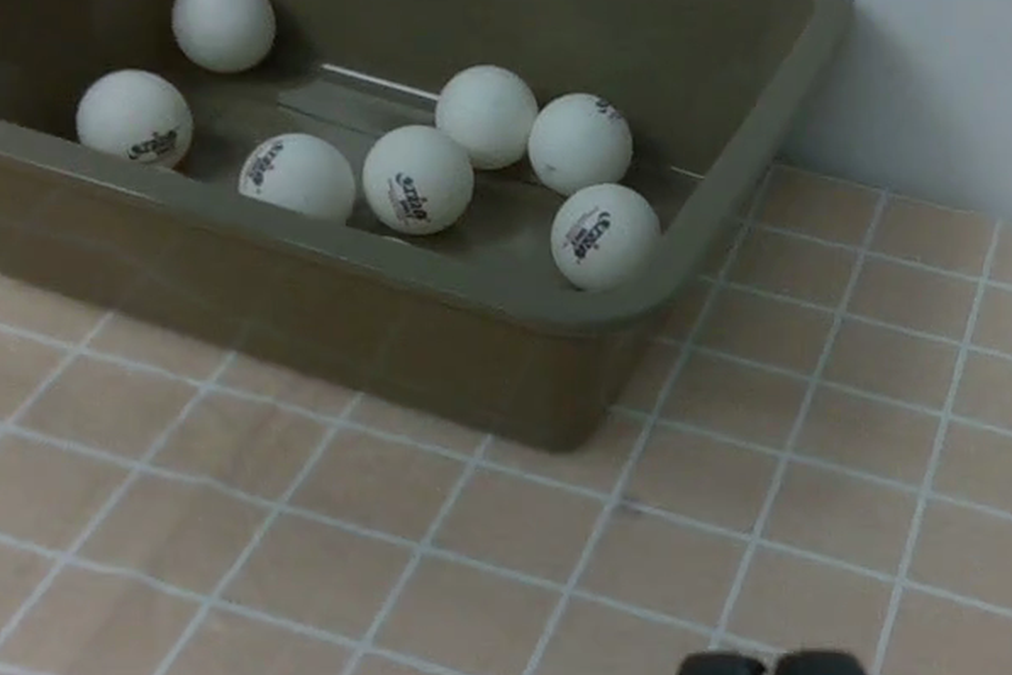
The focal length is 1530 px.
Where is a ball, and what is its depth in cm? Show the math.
Pixel: (417, 173)
Endpoints: (361, 180), (472, 180)
Span in pixels = 472 - 361 = 111 px
Physical span ~ 3.9 cm
Distance = focal length * physical span / span in pixels = 1530 * 3.9 / 111 = 53.8 cm
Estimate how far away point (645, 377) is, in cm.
53.5
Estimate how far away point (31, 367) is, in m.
0.515
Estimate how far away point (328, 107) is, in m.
0.635
